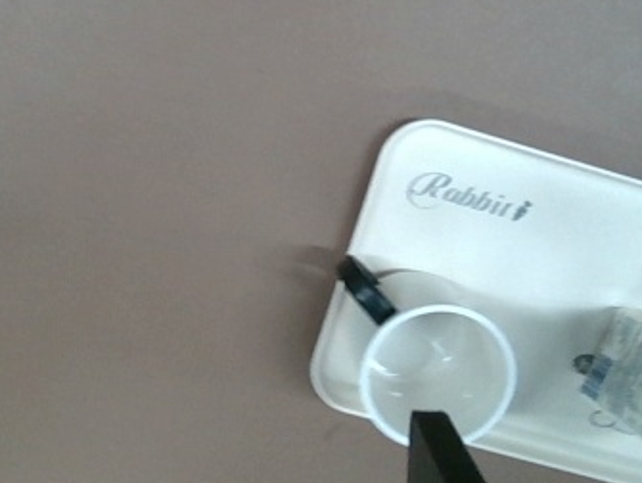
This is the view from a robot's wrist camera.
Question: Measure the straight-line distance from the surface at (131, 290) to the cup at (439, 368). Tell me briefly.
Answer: Close to 0.23 m.

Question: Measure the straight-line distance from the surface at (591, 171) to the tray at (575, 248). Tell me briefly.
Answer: Close to 0.06 m.

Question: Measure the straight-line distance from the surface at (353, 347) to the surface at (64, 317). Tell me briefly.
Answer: Close to 0.21 m.

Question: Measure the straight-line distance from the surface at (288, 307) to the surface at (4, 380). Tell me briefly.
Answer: Close to 0.22 m.

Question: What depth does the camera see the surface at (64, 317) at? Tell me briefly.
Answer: The surface at (64, 317) sits about 0.53 m away.

